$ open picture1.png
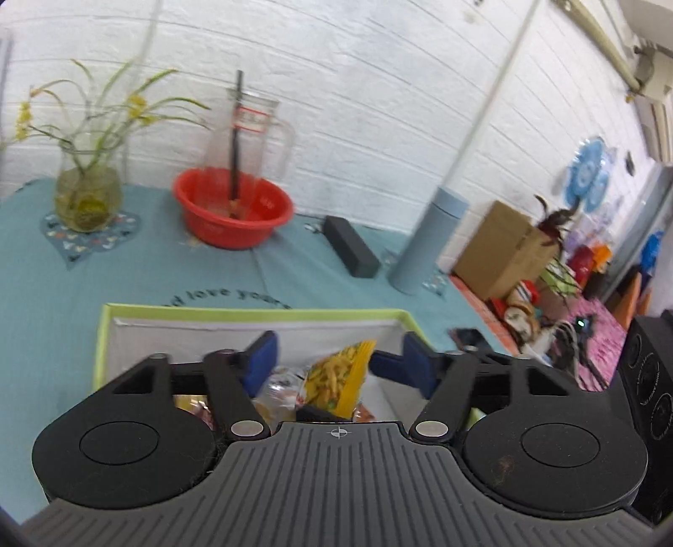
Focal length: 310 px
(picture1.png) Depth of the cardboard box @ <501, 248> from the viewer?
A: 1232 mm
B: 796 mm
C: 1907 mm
B
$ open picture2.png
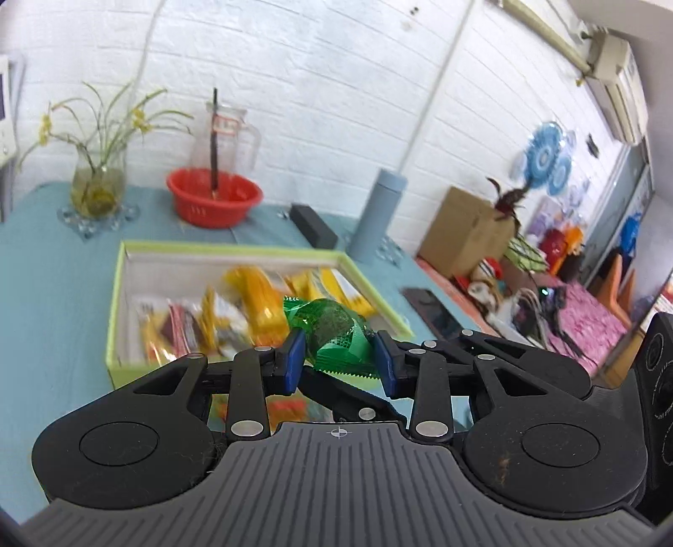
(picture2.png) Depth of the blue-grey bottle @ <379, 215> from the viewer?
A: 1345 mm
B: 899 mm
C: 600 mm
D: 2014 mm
C
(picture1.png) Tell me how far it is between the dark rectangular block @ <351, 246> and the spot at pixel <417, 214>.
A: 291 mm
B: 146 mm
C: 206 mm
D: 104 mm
A
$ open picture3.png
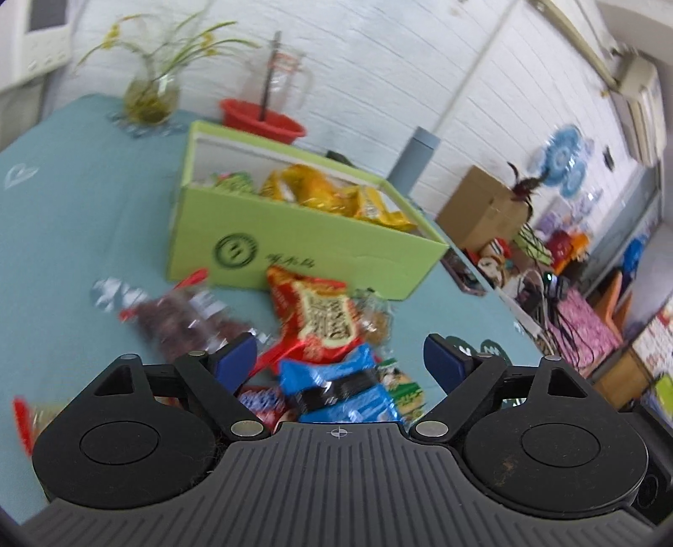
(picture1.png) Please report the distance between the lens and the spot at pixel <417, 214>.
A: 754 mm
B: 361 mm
A
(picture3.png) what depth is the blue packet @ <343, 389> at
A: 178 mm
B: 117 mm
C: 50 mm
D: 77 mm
A
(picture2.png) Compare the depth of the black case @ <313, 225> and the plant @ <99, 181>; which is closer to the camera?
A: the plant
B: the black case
A
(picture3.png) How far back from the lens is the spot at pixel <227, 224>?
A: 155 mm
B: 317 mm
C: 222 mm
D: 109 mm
C
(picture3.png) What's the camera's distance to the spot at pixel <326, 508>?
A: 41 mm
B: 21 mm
A
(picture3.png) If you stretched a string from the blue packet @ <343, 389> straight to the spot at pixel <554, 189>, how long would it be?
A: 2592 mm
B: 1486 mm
B
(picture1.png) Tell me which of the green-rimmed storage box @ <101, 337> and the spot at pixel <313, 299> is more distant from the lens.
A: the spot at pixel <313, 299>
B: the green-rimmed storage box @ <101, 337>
A
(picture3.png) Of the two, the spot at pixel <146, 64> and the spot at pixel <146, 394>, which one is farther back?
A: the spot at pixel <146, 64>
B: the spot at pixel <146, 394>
A
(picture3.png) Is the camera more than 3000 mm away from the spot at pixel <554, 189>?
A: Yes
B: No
B
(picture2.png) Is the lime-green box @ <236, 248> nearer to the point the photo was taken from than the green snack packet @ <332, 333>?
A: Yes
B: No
B
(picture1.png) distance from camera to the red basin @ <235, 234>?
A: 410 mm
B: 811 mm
A
